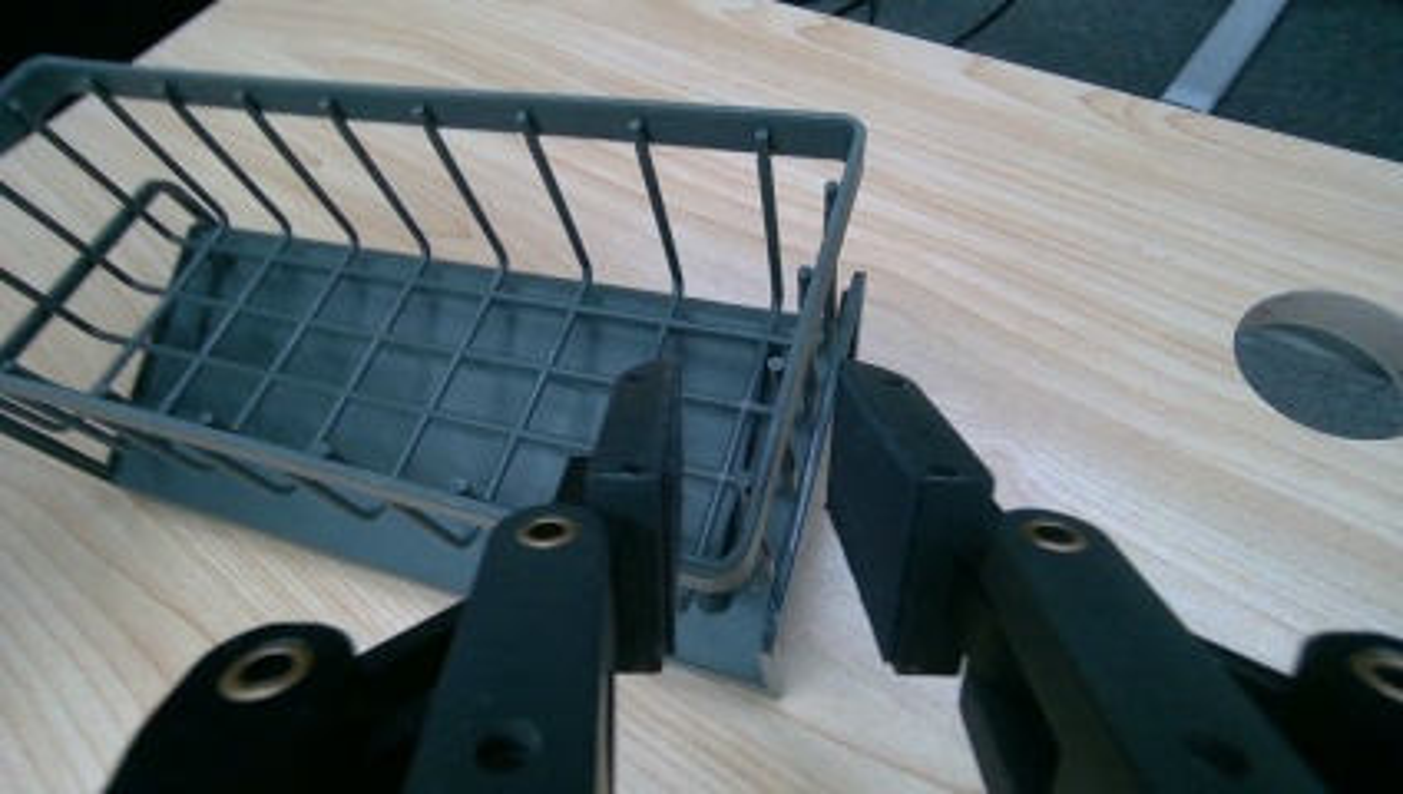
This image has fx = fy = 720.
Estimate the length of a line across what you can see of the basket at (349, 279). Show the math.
Physical size ≈ 13.5 cm
Edge pixels: (403, 574), (438, 89)
Apparent size = √((438 − 403)² + (574 − 89)²) = 486 px
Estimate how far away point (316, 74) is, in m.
0.35
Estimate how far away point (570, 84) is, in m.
0.32
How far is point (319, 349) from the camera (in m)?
0.23
